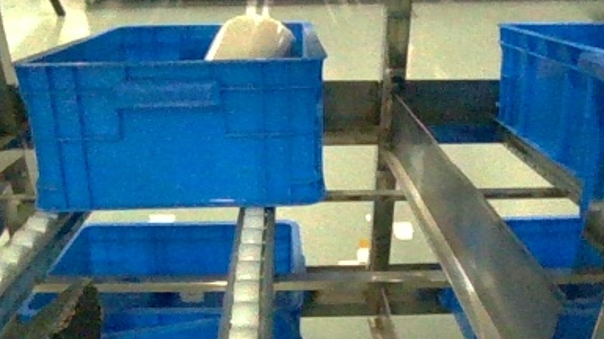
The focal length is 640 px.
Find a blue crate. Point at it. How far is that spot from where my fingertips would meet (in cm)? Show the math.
Where the fingertips would meet: pixel (366, 307), depth ≈ 10.0 cm
Blue crate: pixel (138, 121), depth ≈ 65.0 cm
Ahead = object depth − fingertip depth = 65.0 − 10.0 = 55.0 cm
Right of the fingertips ≈ -18.4 cm
Down from the fingertips ≈ -6.5 cm
Distance = √(ahead² + right² + down²) = √(55.0² + (-18.4)² + (-6.5)²) = 58.4 cm
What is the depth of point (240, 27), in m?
0.956
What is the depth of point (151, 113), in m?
0.648
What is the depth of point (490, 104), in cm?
107.1
